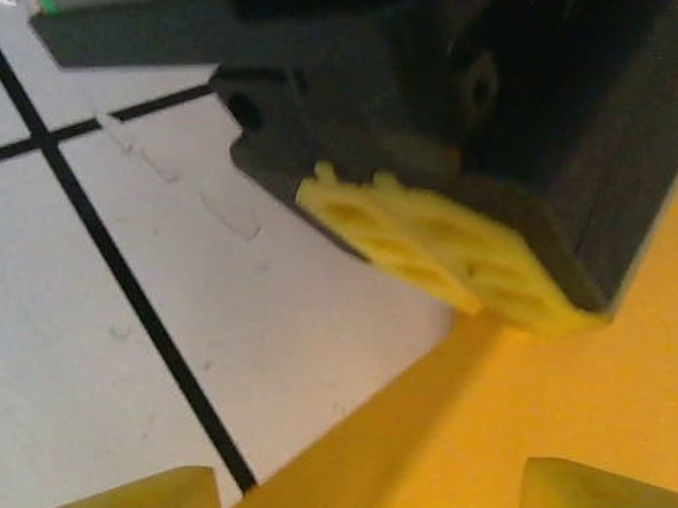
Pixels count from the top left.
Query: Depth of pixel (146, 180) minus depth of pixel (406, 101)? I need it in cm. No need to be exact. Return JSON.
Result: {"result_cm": 9}
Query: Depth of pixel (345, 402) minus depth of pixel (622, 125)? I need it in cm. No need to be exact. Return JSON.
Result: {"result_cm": 7}
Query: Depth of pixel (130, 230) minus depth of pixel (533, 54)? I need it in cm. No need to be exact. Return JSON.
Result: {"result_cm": 7}
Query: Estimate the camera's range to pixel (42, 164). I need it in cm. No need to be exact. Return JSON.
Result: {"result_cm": 14}
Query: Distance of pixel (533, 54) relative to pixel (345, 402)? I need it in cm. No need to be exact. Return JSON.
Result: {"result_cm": 9}
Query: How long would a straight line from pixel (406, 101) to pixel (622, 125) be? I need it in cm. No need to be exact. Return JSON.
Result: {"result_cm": 3}
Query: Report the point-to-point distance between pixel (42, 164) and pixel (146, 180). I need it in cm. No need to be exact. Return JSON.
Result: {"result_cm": 2}
